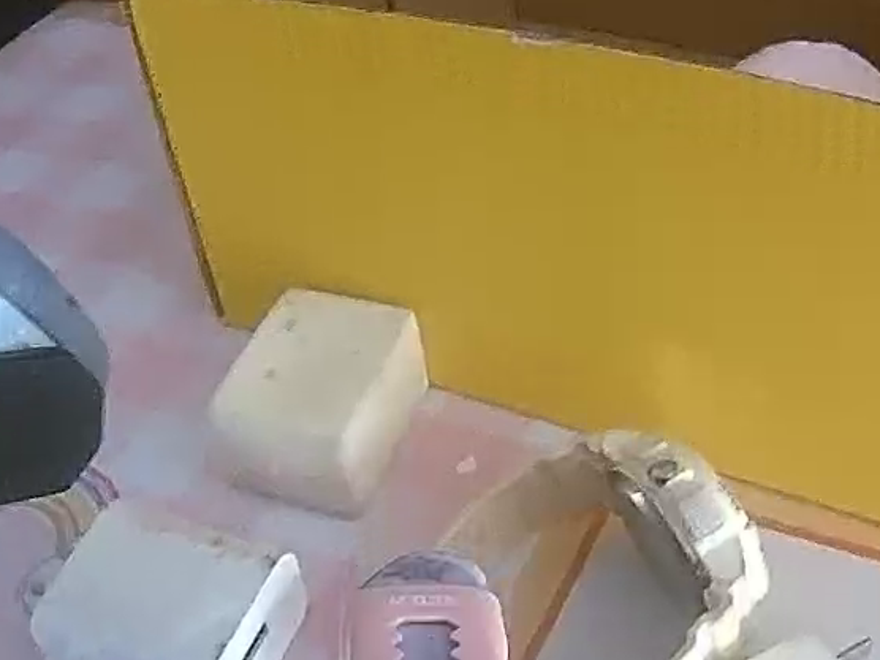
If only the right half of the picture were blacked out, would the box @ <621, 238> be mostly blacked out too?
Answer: yes
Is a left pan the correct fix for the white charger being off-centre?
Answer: yes
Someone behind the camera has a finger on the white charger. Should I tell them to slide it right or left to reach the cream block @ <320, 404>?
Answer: right
